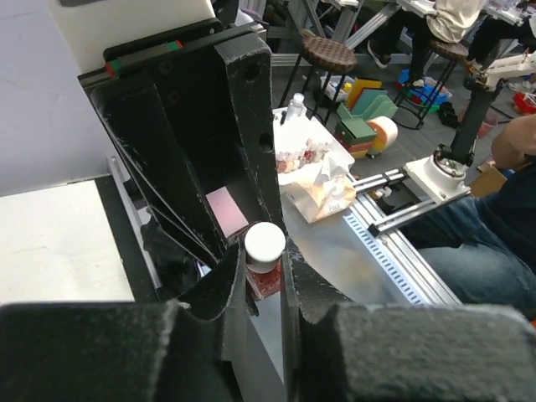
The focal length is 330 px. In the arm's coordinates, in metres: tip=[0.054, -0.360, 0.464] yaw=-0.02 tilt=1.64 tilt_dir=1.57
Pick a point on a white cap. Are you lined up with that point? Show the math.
White cap: pixel (265, 240)
Spot straight below the gripper: (266, 243)
Gap right in the image ≈ -0.004 m
Gap up in the image ≈ -0.009 m
Image right, in the arm's axes = (cos(yaw), sin(yaw)) = (cos(-0.02), sin(-0.02)) = (1.000, -0.020)
Image up, in the arm's axes = (-sin(yaw), cos(yaw)) = (0.020, 1.000)
Move = gap right × image right + gap up × image up = -0.004 × (1.000, -0.020) + (-0.009) × (0.020, 1.000) = (-0.004, -0.009) m
Goal = tip + move = (0.054, -0.360) + (-0.004, -0.009) = (0.050, -0.369) m
Distance to move = √((-0.004)² + (-0.009)²) = 0.010 m
Lined up (within 0.02 m)? 0.010 < 0.02, so yes
